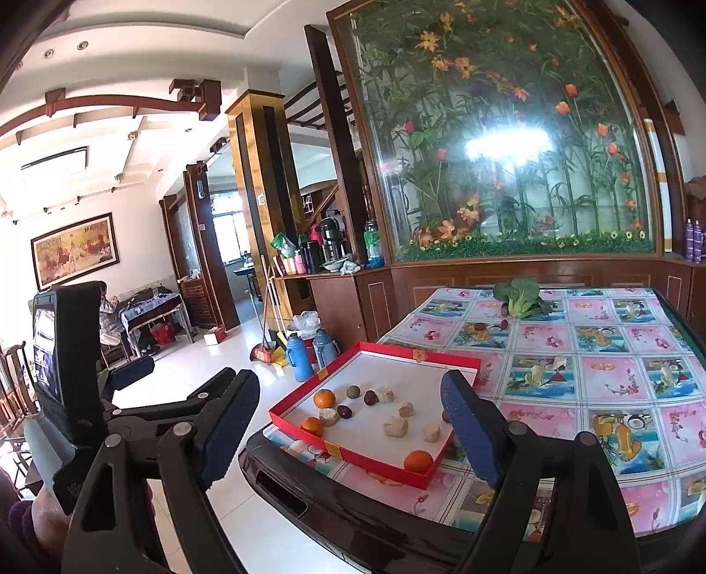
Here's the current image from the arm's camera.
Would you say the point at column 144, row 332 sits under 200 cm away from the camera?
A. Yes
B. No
B. No

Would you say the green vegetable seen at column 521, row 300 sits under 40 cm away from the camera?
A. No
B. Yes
A. No

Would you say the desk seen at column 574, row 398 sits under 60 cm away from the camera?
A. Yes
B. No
A. Yes

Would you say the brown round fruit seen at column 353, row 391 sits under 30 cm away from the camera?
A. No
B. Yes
A. No

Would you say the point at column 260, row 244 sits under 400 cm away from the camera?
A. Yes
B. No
A. Yes

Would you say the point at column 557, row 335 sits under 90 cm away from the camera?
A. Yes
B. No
A. Yes

